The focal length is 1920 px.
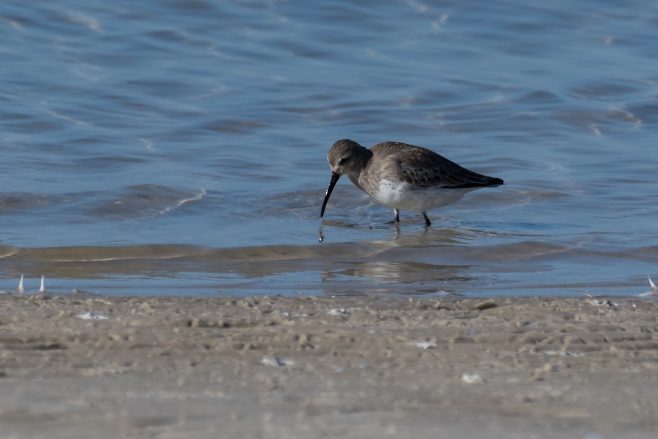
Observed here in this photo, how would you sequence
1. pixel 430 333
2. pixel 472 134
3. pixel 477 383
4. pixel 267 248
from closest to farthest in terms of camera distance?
1. pixel 477 383
2. pixel 430 333
3. pixel 267 248
4. pixel 472 134

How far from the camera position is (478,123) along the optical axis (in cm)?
2489

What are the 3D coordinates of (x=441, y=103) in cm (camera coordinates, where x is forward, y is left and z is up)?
(2644, -155, 160)

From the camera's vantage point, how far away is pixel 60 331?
8.41 metres

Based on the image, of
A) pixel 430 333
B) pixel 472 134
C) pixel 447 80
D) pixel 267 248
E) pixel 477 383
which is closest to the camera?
pixel 477 383

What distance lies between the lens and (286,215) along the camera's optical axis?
676 inches

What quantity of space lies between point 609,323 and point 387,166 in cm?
825

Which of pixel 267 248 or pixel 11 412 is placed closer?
pixel 11 412

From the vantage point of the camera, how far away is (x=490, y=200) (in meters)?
19.2

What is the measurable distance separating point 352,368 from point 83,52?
71.9 feet

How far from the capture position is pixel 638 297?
11156mm

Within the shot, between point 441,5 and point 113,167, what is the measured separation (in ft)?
61.3

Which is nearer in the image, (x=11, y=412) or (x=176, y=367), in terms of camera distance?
(x=11, y=412)

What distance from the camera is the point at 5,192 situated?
55.9ft

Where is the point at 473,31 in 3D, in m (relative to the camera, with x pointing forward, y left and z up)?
(34.69, -2.61, 3.40)

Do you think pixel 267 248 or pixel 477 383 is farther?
pixel 267 248

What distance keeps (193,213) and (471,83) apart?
40.6 feet

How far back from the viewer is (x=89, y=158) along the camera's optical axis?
2011cm

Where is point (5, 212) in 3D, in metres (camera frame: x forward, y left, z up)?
(16.08, 2.71, 0.06)

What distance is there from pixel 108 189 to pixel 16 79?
8.72 metres

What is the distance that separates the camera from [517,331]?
891 centimetres

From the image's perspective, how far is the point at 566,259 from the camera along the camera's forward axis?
14.2 m

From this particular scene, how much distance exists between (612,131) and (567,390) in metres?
17.3
